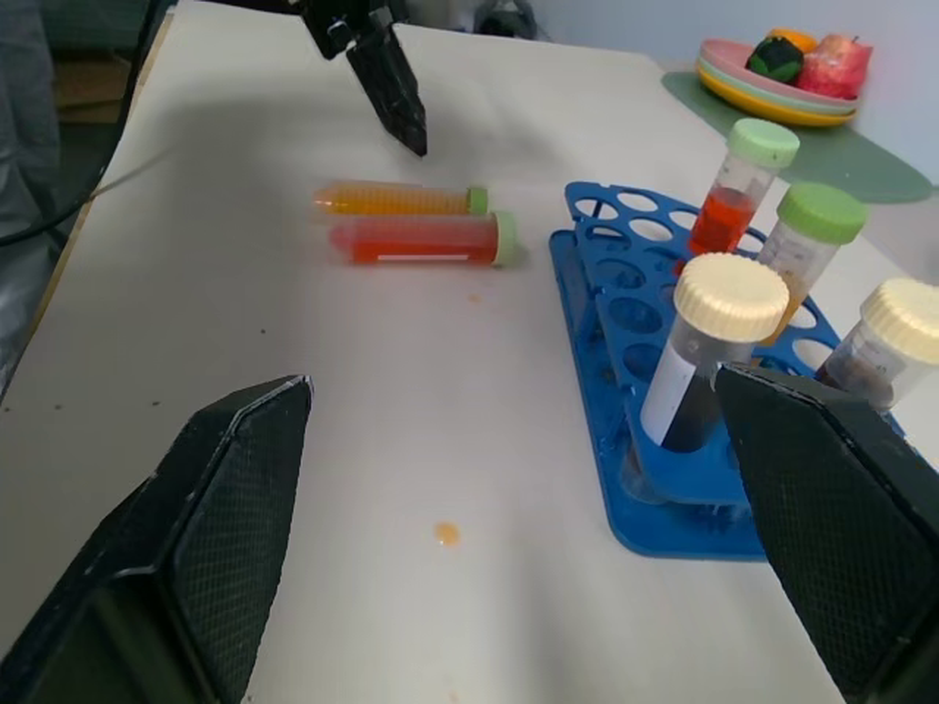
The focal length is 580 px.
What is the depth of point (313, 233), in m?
0.372
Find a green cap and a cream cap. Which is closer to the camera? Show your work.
Green cap: pixel (819, 211), depth: about 24.2 cm
Cream cap: pixel (731, 297), depth: about 18.1 cm
Depths: 18.1 < 24.2
Answer: cream cap
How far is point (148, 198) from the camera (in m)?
0.374
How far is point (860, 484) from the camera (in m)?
0.065
